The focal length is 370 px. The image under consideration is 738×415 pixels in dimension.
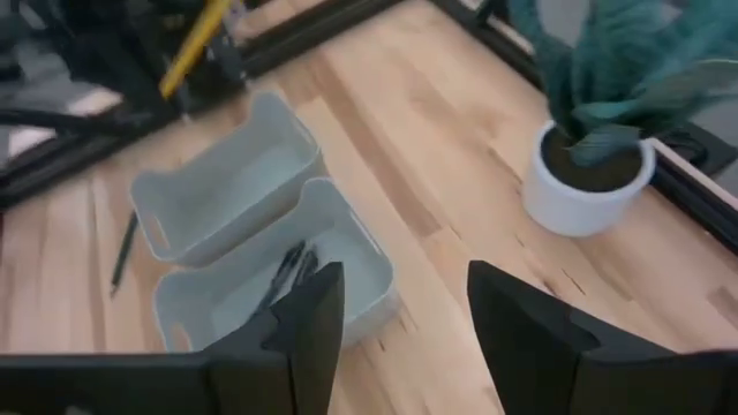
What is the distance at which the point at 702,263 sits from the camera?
0.329 meters

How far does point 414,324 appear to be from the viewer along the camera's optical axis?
0.356m

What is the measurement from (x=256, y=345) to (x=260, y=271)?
1.205 feet

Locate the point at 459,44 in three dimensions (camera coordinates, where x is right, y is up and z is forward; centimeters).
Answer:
(12.8, 23.6, 53.0)

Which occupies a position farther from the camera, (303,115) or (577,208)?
(303,115)

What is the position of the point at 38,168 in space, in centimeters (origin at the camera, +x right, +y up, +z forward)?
(-50.7, 6.4, 56.7)

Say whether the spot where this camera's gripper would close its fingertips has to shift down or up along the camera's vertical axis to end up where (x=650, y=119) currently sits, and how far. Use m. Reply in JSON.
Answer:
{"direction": "up", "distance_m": 0.078}

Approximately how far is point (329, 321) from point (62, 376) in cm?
5.3

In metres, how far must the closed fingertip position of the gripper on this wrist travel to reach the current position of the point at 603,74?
0.232

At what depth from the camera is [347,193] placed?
44.8 centimetres

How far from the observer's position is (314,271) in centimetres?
39.8

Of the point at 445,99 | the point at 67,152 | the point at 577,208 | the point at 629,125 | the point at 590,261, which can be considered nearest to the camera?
the point at 629,125

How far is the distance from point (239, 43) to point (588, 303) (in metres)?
0.613

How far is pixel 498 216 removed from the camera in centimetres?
39.2

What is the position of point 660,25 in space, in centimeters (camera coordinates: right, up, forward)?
(18.8, 12.0, 24.0)

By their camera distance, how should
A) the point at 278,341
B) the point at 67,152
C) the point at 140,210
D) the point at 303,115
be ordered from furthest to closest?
the point at 67,152 > the point at 303,115 > the point at 140,210 > the point at 278,341

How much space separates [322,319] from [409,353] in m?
0.292

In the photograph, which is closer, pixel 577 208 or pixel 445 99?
pixel 577 208

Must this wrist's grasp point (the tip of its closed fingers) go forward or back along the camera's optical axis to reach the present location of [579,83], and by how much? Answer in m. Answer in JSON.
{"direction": "forward", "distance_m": 0.159}

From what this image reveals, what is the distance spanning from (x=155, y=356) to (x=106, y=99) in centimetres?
77.2

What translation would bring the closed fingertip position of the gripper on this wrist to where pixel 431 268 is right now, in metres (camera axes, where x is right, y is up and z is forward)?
(0.052, -0.040, 0.271)

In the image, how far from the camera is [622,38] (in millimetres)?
254

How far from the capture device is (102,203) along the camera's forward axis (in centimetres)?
52.5

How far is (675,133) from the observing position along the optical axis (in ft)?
2.242

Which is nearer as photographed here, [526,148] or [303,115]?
[526,148]

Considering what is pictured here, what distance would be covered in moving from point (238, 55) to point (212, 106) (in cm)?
9.0

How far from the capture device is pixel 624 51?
0.256 m
